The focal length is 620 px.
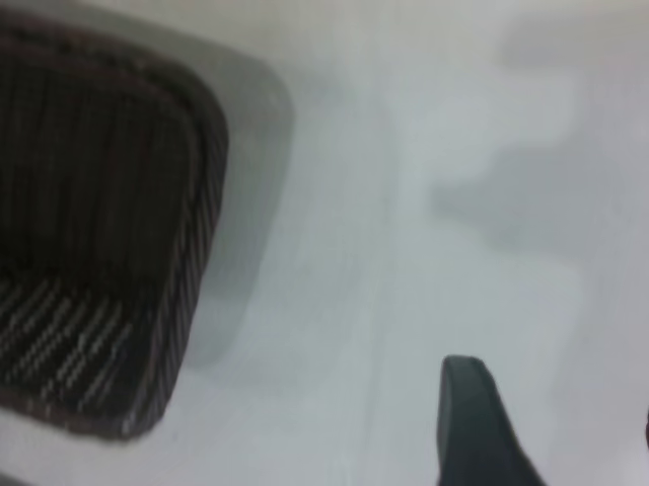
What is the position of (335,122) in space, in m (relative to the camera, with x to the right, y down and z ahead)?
(0.009, -0.071, 0.345)

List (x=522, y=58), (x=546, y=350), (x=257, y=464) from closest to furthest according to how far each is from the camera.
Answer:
(x=522, y=58), (x=546, y=350), (x=257, y=464)

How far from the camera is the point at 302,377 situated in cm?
38.8

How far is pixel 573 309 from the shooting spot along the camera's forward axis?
0.344 metres

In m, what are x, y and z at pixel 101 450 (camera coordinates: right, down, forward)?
(-0.151, 0.141, 0.434)

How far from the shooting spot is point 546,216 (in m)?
0.334

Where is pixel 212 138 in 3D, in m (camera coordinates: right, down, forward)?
(-0.049, -0.050, 0.282)

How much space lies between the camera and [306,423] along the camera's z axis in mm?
395

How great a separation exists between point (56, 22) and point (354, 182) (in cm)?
19.7

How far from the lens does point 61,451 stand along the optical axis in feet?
1.447

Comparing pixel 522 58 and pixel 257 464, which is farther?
pixel 257 464

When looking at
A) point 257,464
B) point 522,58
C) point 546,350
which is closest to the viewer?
point 522,58

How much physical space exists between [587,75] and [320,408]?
0.801 feet

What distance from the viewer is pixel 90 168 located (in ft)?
1.202

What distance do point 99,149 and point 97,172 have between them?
0.046ft

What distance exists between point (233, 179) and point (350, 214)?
72 millimetres

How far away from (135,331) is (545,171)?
0.245 m

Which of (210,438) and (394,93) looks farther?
(210,438)

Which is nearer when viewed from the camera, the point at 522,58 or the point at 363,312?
the point at 522,58

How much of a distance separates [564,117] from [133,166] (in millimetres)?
238

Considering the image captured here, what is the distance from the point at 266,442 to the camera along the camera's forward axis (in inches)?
15.95

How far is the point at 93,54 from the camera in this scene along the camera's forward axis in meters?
0.273

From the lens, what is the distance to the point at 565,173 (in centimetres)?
32.7
